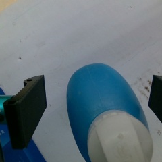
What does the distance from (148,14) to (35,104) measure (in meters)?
0.26

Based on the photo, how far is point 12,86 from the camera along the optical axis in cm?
26.6

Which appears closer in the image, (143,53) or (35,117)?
(35,117)

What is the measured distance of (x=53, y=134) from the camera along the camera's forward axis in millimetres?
261

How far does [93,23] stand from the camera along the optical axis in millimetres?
262

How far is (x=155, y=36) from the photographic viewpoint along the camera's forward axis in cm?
25.8

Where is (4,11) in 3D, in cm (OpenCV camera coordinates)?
(-14.0, -12.8, 27.0)

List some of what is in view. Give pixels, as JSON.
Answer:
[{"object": "blue bottle", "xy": [100, 91]}]

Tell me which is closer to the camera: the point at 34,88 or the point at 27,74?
the point at 34,88

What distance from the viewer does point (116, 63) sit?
10.22 inches

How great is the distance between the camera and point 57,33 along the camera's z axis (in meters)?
0.27

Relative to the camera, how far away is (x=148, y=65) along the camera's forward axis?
0.26m

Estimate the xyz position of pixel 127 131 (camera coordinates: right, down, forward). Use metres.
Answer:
(0.024, 0.025, 0.073)

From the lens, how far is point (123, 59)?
259 mm

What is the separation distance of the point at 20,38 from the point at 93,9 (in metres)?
0.14

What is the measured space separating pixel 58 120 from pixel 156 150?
0.18 metres

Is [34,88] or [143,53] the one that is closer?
[34,88]

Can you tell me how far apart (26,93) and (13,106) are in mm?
11
